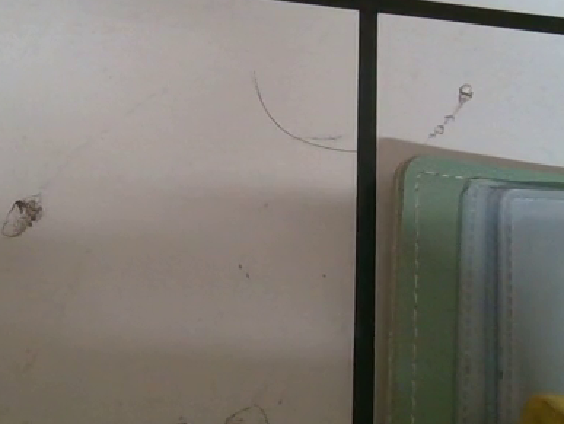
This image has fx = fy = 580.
Q: Report the depth value at the spot at (x=226, y=258). A rough figure will do. Use a full sentence.
A: Judging by eye, the spot at (x=226, y=258) is 4 inches from the camera.
Q: What's the depth of the spot at (x=207, y=99) in this frame? A rough figure will do. Use a full sentence.
A: Measured from the camera, the spot at (x=207, y=99) is 4 inches away.
Q: Does the spot at (x=110, y=19) sit beyond the 2 inches mark from the camera? (yes/no)
A: yes
